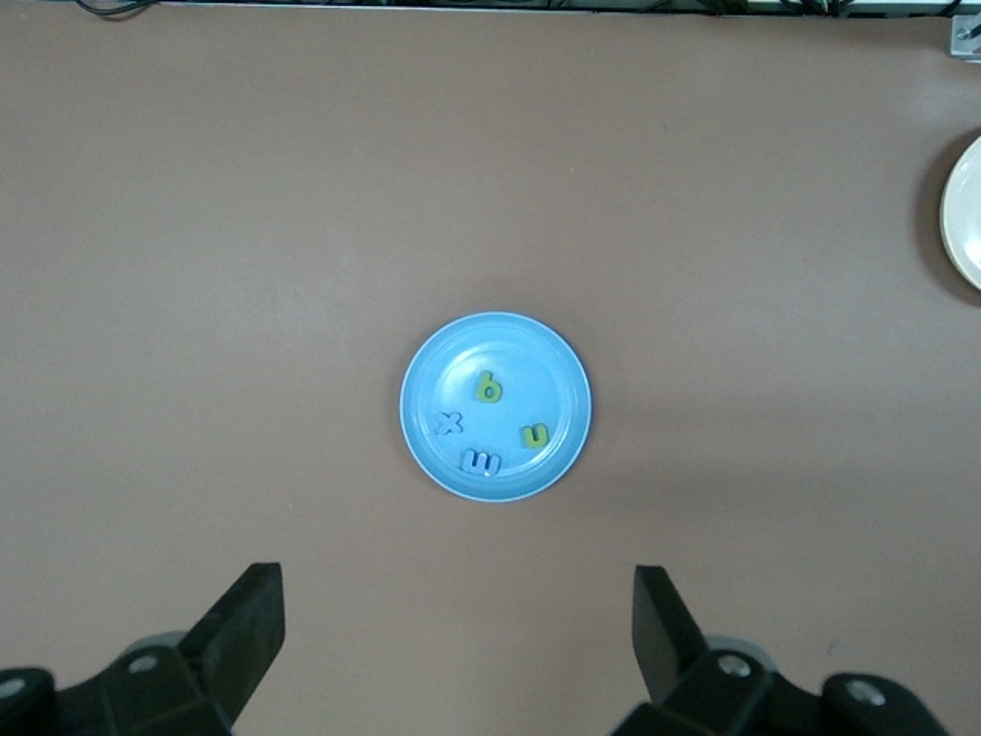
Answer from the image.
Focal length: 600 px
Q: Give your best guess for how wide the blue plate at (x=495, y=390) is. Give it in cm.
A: To fit around the blue plate at (x=495, y=390), the fingers should spread 19.9 cm.
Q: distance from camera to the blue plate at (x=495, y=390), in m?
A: The depth of the blue plate at (x=495, y=390) is 0.640 m.
